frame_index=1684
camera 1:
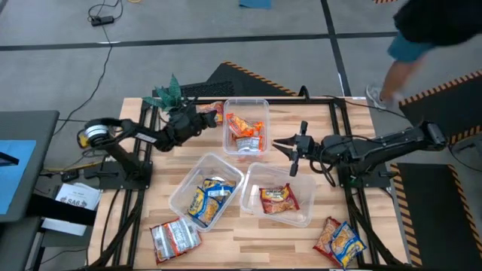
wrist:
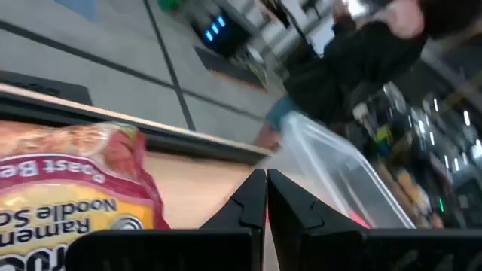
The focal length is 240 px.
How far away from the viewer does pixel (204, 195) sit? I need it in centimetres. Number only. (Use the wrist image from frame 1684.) 28.0
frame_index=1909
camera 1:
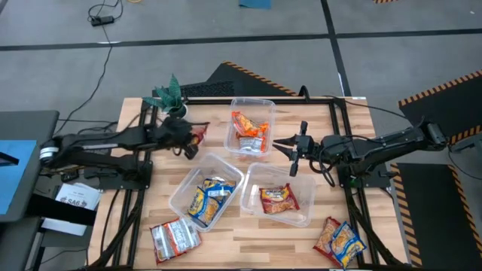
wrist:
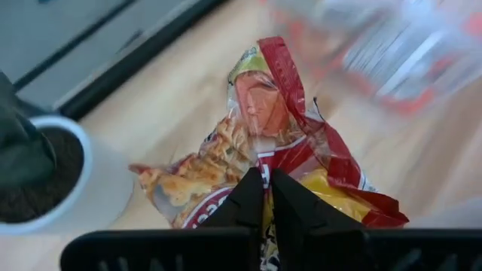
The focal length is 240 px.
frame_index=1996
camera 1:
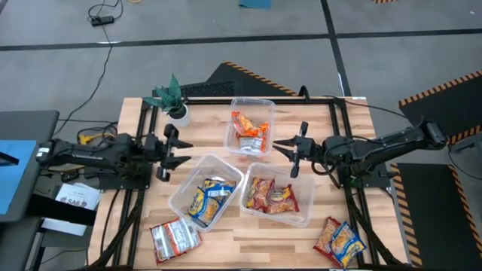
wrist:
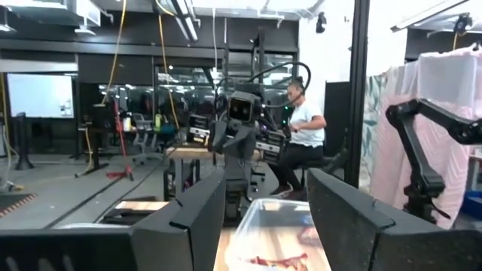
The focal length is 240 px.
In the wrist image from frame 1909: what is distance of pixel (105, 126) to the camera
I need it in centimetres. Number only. 29.2
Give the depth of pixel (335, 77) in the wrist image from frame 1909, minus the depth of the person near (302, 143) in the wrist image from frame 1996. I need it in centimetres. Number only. -240.5
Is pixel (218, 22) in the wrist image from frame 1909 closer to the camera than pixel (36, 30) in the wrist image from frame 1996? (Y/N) Y
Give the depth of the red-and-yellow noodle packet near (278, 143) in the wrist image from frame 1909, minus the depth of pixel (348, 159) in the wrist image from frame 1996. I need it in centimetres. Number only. -64.1
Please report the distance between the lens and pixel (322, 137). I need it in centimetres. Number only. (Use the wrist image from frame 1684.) 25.1
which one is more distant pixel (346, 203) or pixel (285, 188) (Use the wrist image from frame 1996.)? pixel (285, 188)
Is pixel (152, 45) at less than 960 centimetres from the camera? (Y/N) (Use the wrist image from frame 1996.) Y
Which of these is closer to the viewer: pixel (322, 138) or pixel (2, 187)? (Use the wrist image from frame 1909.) pixel (322, 138)
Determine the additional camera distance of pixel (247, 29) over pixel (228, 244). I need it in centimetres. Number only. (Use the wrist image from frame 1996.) 367.1
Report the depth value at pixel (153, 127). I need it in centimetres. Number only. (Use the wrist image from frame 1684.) 26.7
